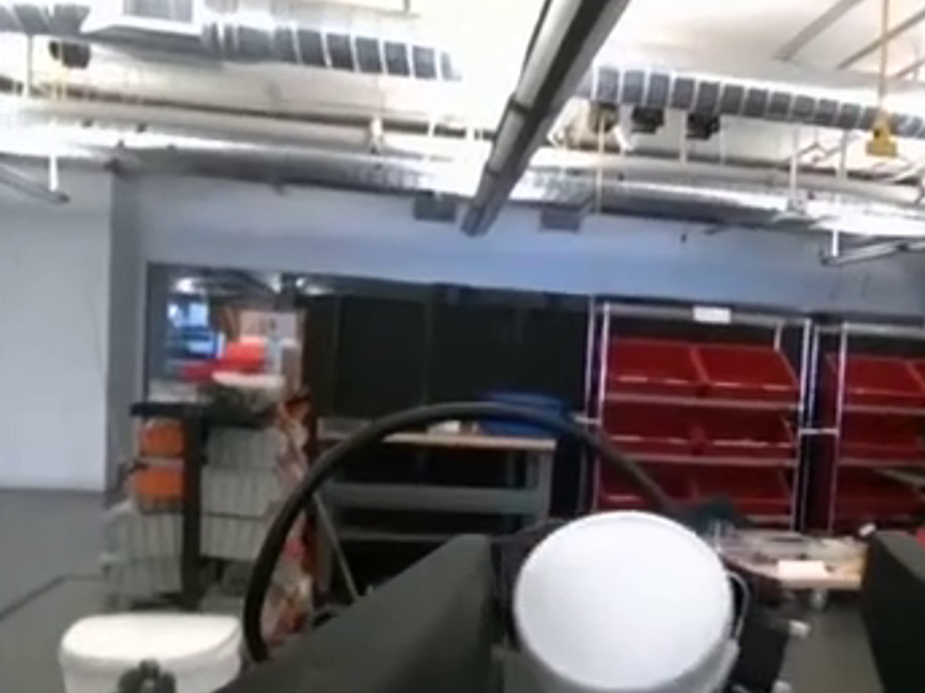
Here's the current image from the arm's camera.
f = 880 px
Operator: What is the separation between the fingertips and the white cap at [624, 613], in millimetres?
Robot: 12 millimetres
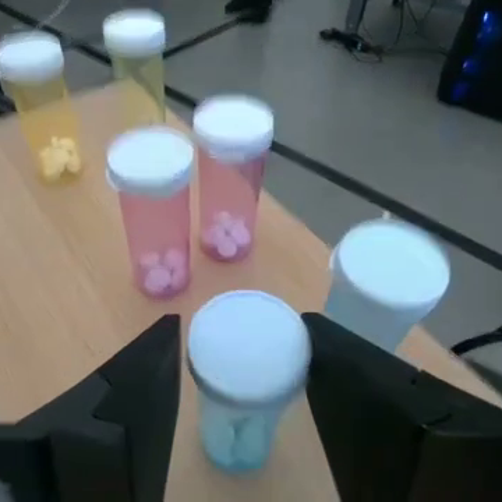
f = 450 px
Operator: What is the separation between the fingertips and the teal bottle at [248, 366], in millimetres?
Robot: 18 millimetres
